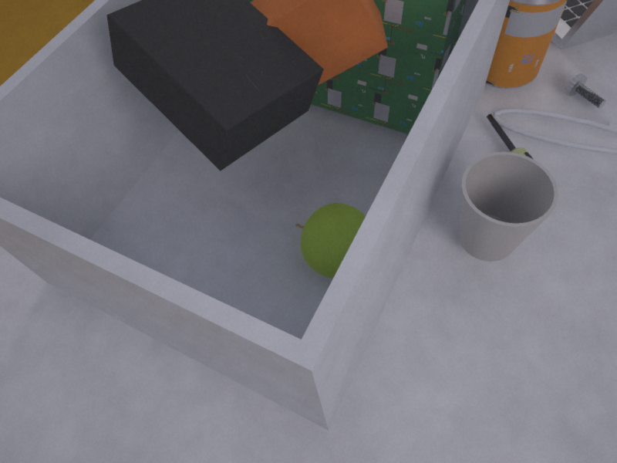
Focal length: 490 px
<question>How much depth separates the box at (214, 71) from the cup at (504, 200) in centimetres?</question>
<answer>9.4 cm</answer>
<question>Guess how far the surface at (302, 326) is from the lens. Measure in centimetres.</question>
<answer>41.9 cm</answer>
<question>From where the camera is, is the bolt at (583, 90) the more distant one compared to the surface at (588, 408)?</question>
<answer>yes</answer>
